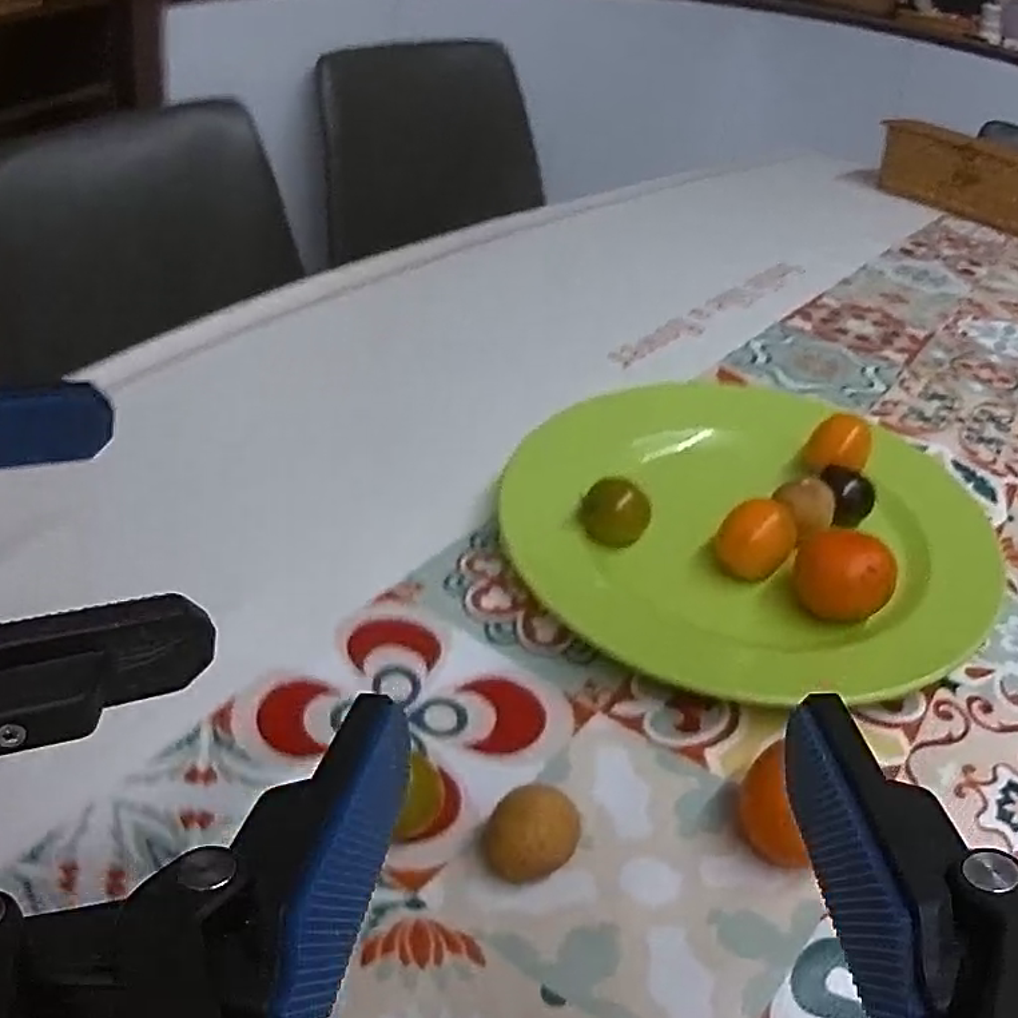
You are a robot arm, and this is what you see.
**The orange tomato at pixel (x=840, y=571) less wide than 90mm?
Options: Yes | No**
Yes

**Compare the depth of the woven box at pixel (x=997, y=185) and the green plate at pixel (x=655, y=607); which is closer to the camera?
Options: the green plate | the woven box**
the green plate

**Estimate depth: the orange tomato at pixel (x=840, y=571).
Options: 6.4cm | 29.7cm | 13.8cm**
29.7cm

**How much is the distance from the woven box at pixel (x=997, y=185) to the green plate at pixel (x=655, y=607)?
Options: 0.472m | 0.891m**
0.891m

